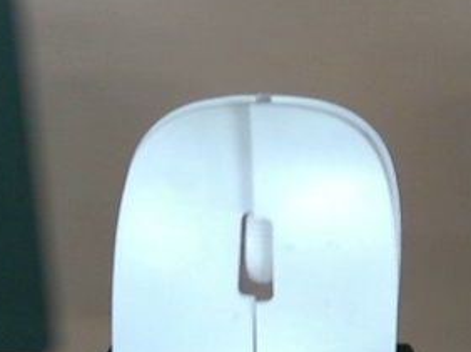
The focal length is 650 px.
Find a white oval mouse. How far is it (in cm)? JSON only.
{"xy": [256, 249], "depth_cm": 13.2}
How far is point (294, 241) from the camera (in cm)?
13.1
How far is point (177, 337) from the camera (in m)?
0.136
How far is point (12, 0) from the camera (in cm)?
28.3
